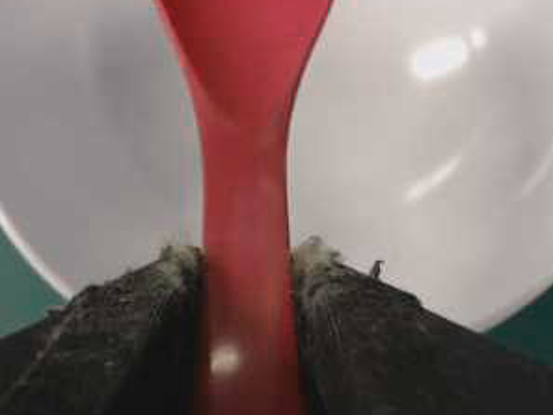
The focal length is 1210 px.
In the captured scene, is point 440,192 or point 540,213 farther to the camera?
point 440,192

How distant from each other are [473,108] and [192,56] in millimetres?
152

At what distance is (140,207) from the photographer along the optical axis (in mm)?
294

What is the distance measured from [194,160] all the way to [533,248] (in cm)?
9.5

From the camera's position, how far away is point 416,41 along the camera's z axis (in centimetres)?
32.0

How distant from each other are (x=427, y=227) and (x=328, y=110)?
45mm

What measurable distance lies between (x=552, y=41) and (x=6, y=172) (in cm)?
13.1

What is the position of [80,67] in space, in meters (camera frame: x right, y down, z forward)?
(-0.048, -0.034, 0.297)

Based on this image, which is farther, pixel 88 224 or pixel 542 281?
pixel 88 224

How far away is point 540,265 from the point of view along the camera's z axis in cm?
24.7

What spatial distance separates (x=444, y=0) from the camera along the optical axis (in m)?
0.32

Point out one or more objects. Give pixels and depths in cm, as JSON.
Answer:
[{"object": "glossy pink-red soup spoon", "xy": [244, 51], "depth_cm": 16.9}]

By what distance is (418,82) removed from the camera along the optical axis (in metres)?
0.32

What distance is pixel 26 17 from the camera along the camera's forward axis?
11.16 inches

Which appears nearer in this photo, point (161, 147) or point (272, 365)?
point (272, 365)

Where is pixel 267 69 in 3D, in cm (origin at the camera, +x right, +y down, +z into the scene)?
(-0.1, -1.9, 16.9)

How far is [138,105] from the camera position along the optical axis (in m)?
0.31

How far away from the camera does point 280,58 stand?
6.66 inches
